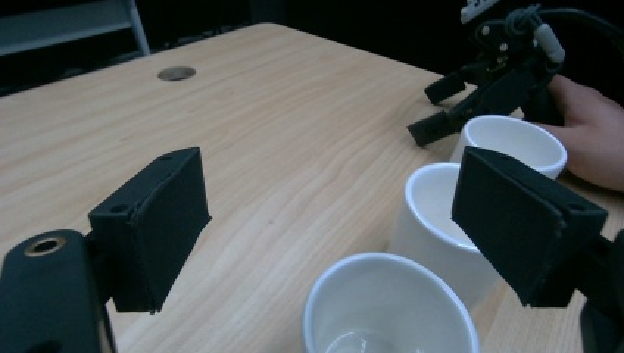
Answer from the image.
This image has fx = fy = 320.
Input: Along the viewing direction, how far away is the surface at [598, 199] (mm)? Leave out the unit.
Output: 269
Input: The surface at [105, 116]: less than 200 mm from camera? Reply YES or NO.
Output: NO
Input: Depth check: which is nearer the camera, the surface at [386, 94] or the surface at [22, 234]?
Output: surface at [22, 234]
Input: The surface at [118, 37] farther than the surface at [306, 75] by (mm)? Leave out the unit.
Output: 1598
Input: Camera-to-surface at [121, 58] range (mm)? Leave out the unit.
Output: 2097
